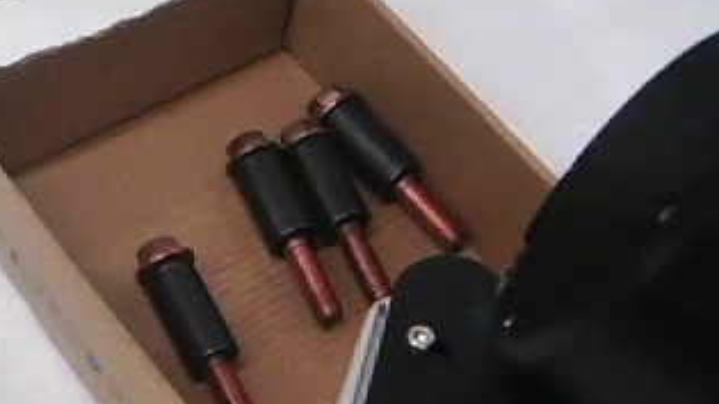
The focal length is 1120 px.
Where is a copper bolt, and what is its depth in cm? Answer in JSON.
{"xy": [318, 288], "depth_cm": 36.1}
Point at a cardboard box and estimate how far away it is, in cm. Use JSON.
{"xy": [85, 147], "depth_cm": 38.9}
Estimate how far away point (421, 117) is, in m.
0.380
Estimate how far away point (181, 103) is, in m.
0.404
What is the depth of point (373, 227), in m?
0.389
